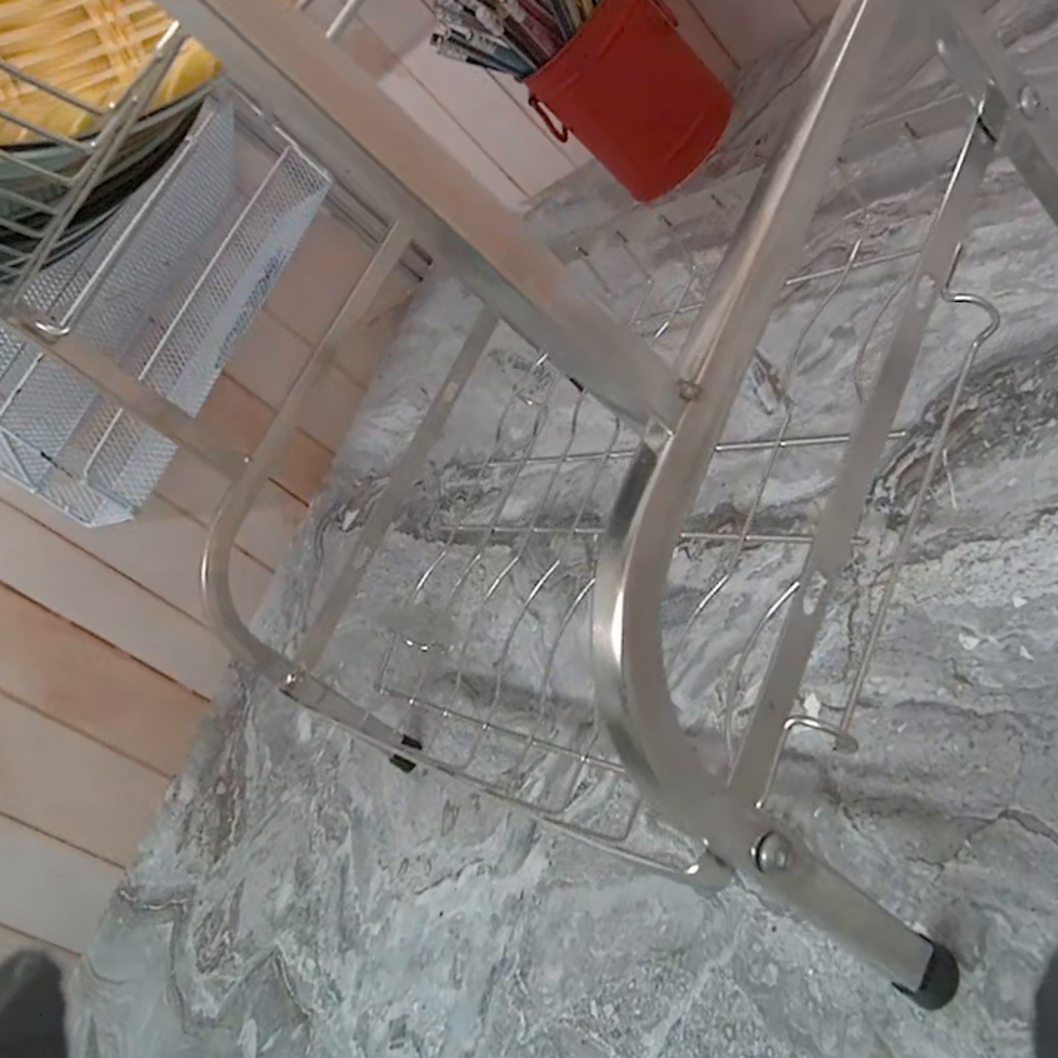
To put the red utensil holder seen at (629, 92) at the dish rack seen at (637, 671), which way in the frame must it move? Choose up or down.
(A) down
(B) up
A
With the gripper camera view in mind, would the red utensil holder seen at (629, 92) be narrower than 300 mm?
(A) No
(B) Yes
B
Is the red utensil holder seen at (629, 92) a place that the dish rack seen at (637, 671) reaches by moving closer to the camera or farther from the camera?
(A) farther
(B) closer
A
